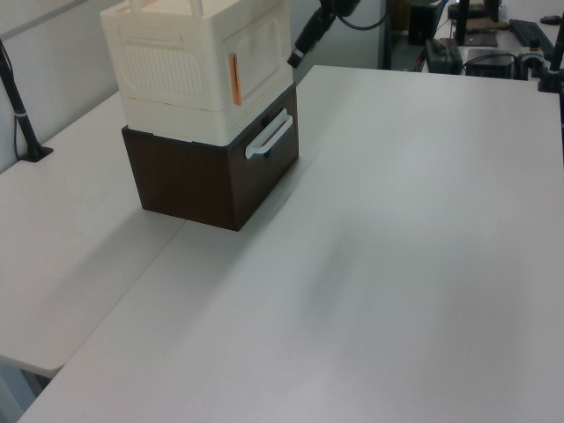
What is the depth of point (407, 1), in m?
0.80
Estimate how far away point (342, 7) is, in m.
0.91
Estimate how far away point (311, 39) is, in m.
0.92
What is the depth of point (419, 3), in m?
0.80
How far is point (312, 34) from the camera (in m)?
0.91
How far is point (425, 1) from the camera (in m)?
0.79
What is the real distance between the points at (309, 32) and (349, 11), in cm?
7.8
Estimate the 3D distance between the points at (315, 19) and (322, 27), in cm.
1.8
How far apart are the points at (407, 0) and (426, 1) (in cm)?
2.8
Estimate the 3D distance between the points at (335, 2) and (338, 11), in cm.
1.8
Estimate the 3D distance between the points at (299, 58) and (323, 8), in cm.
9.5
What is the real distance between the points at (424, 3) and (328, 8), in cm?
18.2
